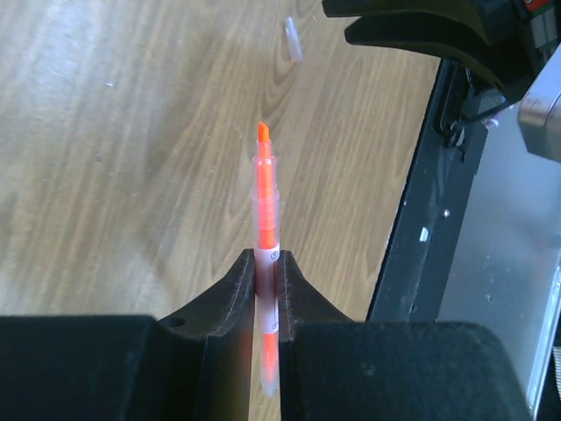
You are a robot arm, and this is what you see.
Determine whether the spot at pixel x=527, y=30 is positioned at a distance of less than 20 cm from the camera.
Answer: Yes.
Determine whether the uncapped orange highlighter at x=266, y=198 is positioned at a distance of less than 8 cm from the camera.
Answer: No.
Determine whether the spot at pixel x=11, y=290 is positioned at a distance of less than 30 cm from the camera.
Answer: Yes.
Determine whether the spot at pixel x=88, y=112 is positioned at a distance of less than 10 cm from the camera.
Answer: No.
